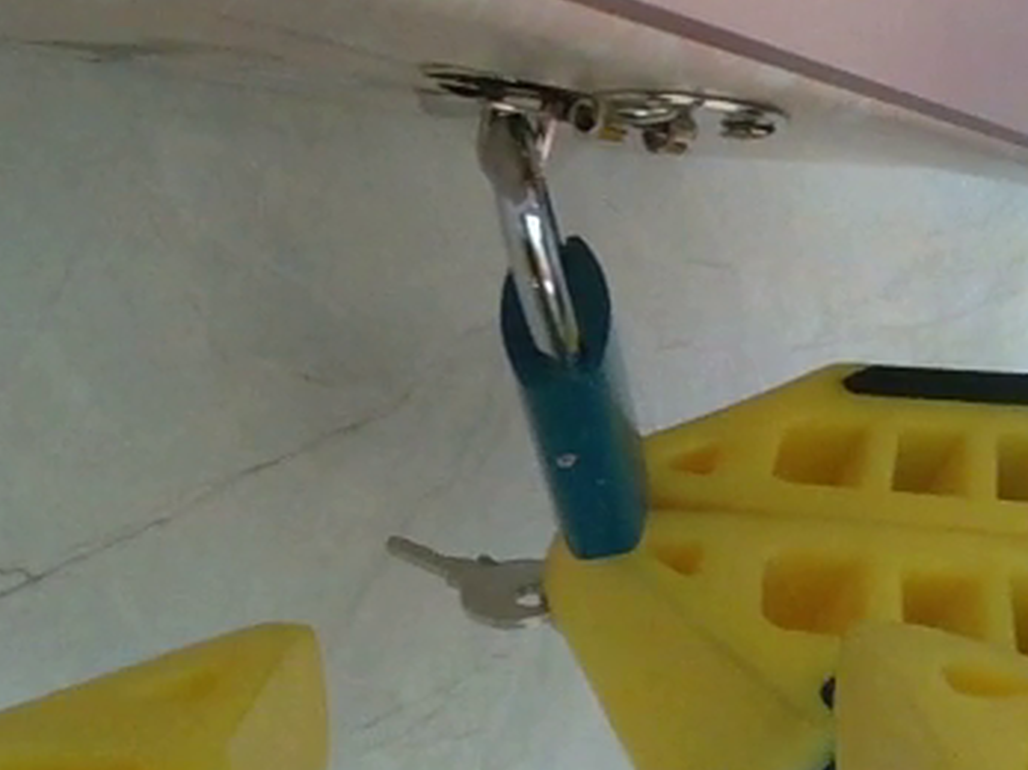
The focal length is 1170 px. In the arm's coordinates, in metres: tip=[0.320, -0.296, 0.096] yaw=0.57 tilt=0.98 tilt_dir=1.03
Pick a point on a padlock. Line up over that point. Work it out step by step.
Padlock: pixel (588, 433)
Going straight down, the gripper lands at: (65, 510)
Error right in the image ≈ 0.021 m
Error up in the image ≈ 0.015 m
Image right, in the arm's axes = (cos(yaw), sin(yaw)) = (cos(0.57), sin(0.57)) = (0.842, 0.540)
Image up, in the arm's axes = (-sin(yaw), cos(yaw)) = (-0.540, 0.842)
Move = error right * image right + error up * image up = 0.021 * (0.842, 0.540) + 0.015 * (-0.540, 0.842) = (0.010, 0.024) m
New position = tip + move = (0.320, -0.296) + (0.010, 0.024) = (0.330, -0.272) m
Distance to move = sqrt(0.010^2 + 0.024^2) = 0.026 m
Lined up before moving (within 0.02 m)? 0.026 >= 0.02, so no
